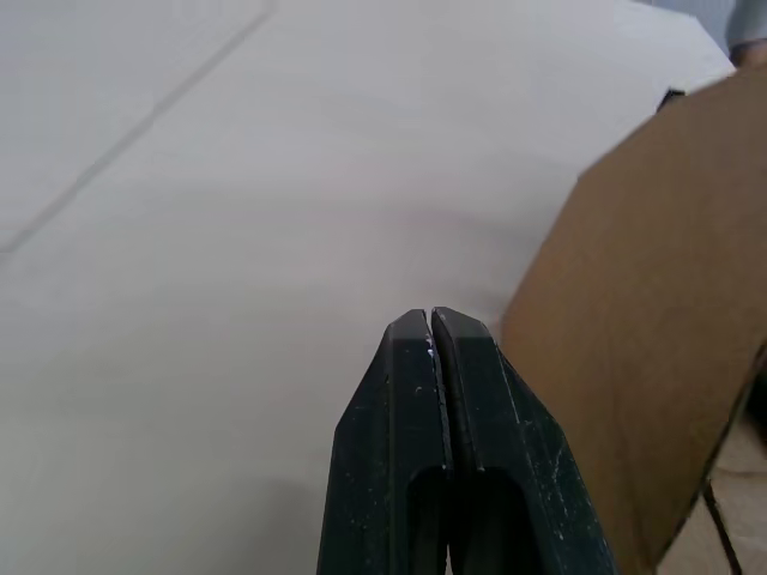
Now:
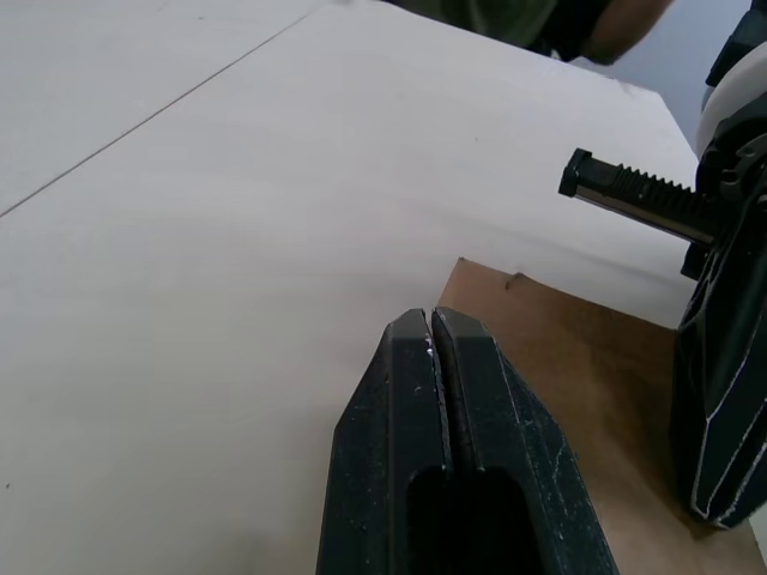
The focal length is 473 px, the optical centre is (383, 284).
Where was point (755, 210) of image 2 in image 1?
out of view
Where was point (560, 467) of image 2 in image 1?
on the gripper
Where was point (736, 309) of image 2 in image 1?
out of view
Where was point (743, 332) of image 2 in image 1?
out of view
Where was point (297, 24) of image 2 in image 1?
out of view
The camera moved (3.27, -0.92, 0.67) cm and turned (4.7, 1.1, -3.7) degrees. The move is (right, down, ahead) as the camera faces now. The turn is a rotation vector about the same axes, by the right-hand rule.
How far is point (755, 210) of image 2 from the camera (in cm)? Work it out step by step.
Same point in image 1: out of view, so can't triangulate
Depth by eye ≈ 10.5 cm
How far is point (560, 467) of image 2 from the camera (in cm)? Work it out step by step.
Same point in image 1: it moves with the camera, so can't triangulate
Depth by eye ≈ 6.0 cm
